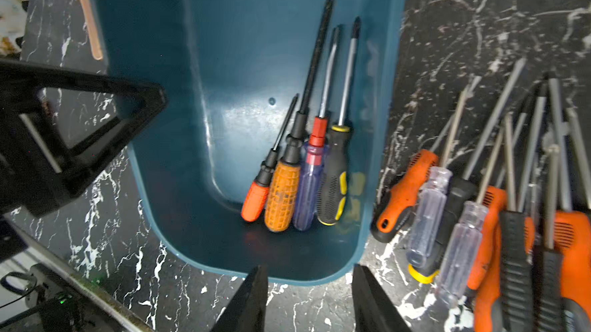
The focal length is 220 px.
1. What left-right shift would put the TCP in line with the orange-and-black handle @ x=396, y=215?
right 2.8 inches
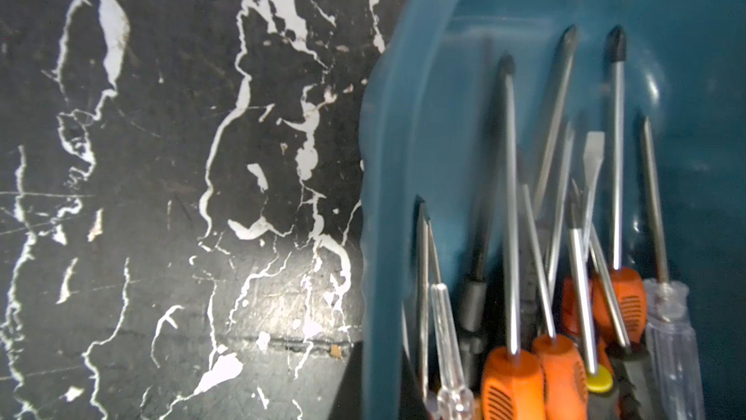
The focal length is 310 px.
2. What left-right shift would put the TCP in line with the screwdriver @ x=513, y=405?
right 2.0 inches
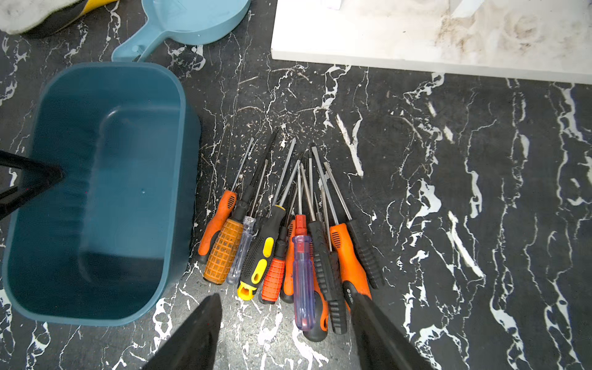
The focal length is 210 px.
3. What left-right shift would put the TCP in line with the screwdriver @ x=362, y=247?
right 3.2 inches
